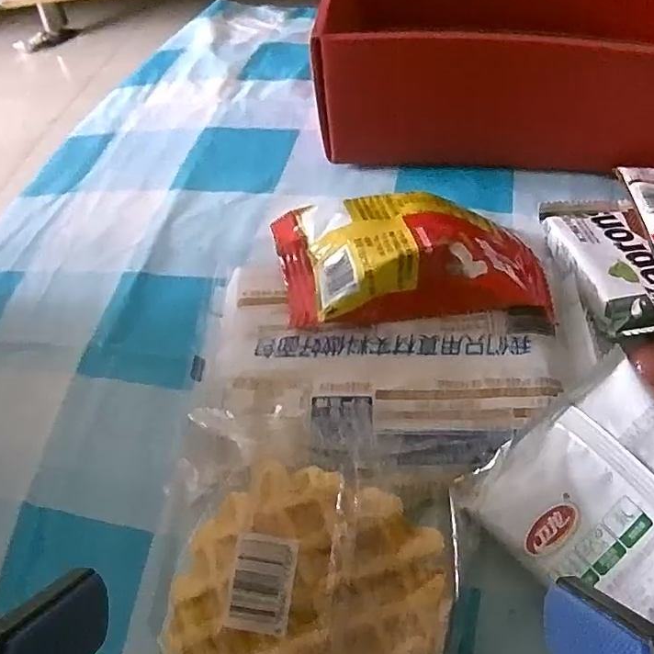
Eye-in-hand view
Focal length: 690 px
Along whichever side is longest, how long is the red-yellow bag at pixel (386,257) in inches?
3.6 inches.

Which sits in front relative to the camera, the white noodle packet at pixel (585,493) or the blue-and-white checked cloth?
The white noodle packet.

Estimate, in the real 3D scene, the distance from the blue-and-white checked cloth at pixel (13,456) to the white noodle packet at pixel (585,493). Give it in inches.
7.7 inches.

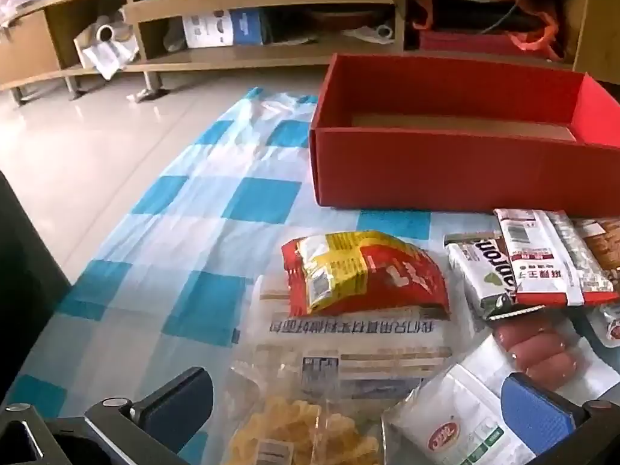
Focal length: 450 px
Which sits in front relative to the camera, the red box at pixel (422,133) or the red-yellow bag at pixel (336,271)?
The red-yellow bag.

Estimate, in the real 3D scene, the distance from the red-yellow bag at pixel (336,271) to the red box at pixel (422,133). Give it in inches.
4.6 inches.

